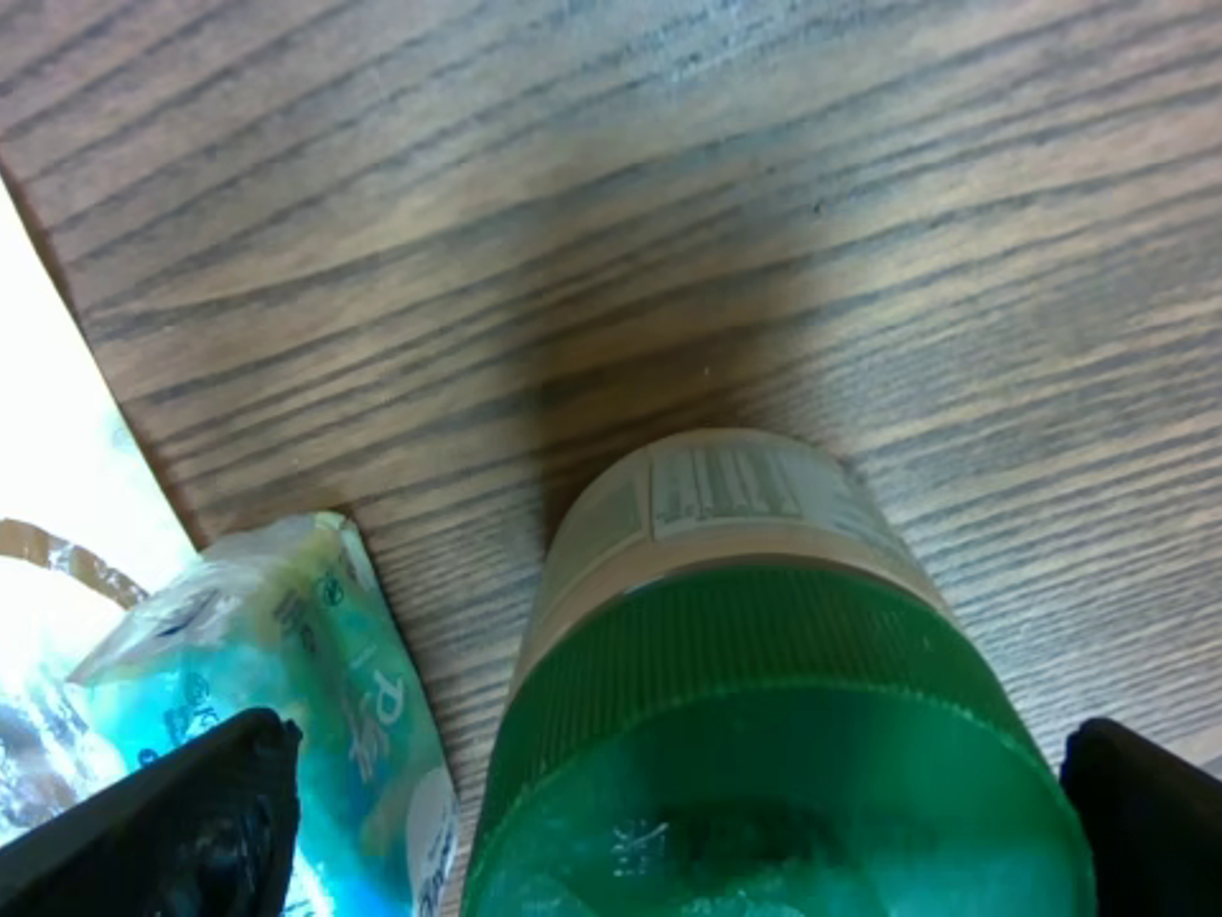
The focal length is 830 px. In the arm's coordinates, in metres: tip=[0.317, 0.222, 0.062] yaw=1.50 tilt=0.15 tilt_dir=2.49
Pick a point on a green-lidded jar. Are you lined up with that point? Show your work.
Green-lidded jar: pixel (765, 760)
Spot straight below the gripper: (670, 530)
Offset right in the image ~ 0.004 m
Offset up in the image ~ 0.016 m (measured parallel to the ground, though from here the point appears below the landing spot)
Image right, in the arm's axes = (cos(yaw), sin(yaw)) = (cos(1.50), sin(1.50)) = (0.071, 0.997)
Image up, in the arm's axes = (-sin(yaw), cos(yaw)) = (-0.997, 0.071)
Move = offset right * image right + offset up * image up = 0.004 * (0.071, 0.997) + 0.016 * (-0.997, 0.071) = (-0.016, 0.005) m
Goal = tip + move = (0.317, 0.222) + (-0.016, 0.005) = (0.301, 0.227) m
Length of the move = sqrt((-0.016)**2 + 0.005**2) = 0.017 m
Lined up (within 0.02 m)? 0.017 < 0.02, so yes
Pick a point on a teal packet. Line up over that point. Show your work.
Teal packet: pixel (266, 632)
Spot straight below the gripper: (670, 530)
Offset right in the image ~ -0.059 m
Offset up in the image ~ 0.002 m
Image right, in the arm's axes = (cos(yaw), sin(yaw)) = (cos(1.50), sin(1.50)) = (0.071, 0.997)
Image up, in the arm's axes = (-sin(yaw), cos(yaw)) = (-0.997, 0.071)
Move = offset right * image right + offset up * image up = -0.059 * (0.071, 0.997) + 0.002 * (-0.997, 0.071) = (-0.006, -0.059) m
Goal = tip + move = (0.317, 0.222) + (-0.006, -0.059) = (0.311, 0.163) m
Length of the move = sqrt((-0.006)**2 + (-0.059)**2) = 0.059 m
Lined up to begin with (within 0.02 m)? 0.059 >= 0.02, so no
